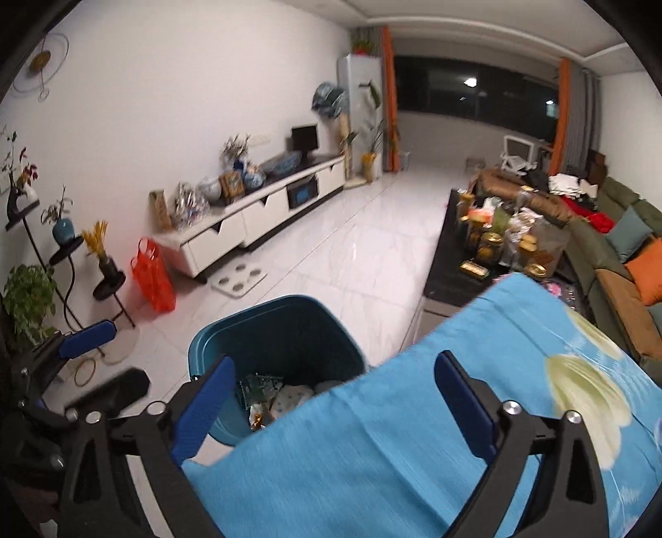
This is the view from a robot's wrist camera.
pixel <181, 303> vs pixel <345, 250> farther	pixel <345, 250>
sensor-to-pixel <452, 462> distance	0.15 m
far object pixel <305, 80> vs pixel <217, 257>	pixel <305, 80>
range pixel <181, 303> to pixel <452, 462>	1.56 m
further back: pixel <424, 381> or pixel <252, 192>	pixel <252, 192>
